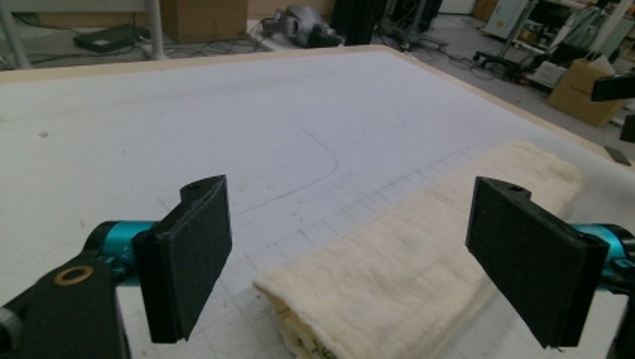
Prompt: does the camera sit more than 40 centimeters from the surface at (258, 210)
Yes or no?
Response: No

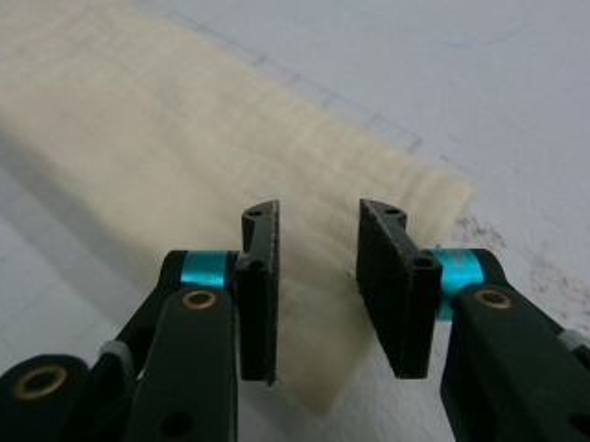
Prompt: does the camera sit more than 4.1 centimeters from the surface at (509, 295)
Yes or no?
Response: Yes

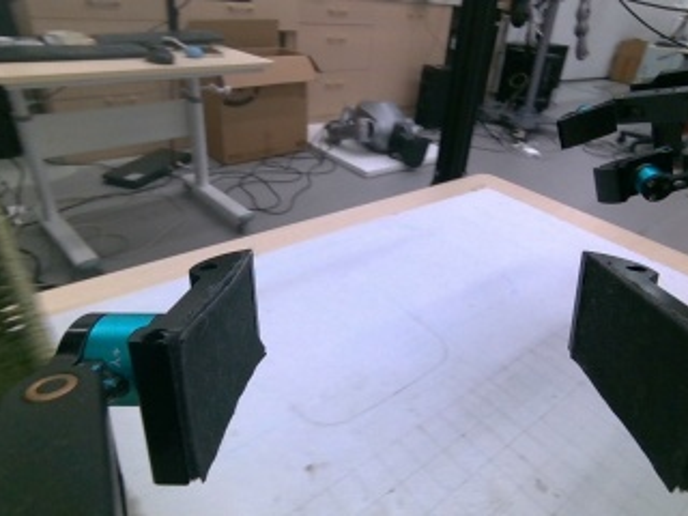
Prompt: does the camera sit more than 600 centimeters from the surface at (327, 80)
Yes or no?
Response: No

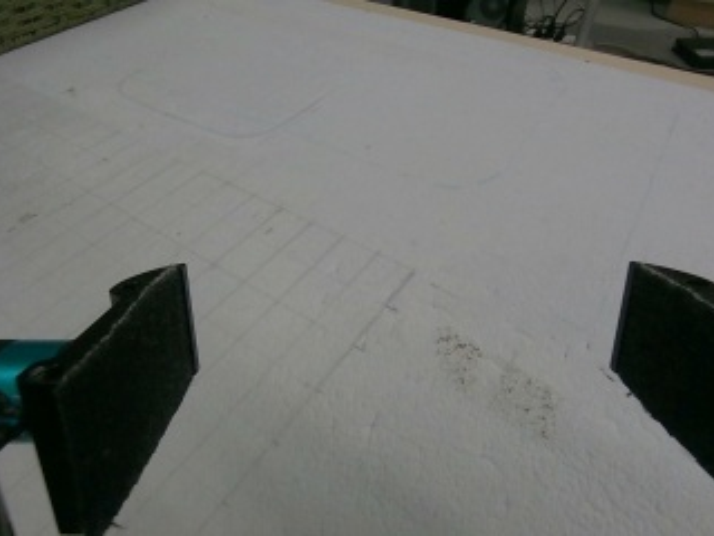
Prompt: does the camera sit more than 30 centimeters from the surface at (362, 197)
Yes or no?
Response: No

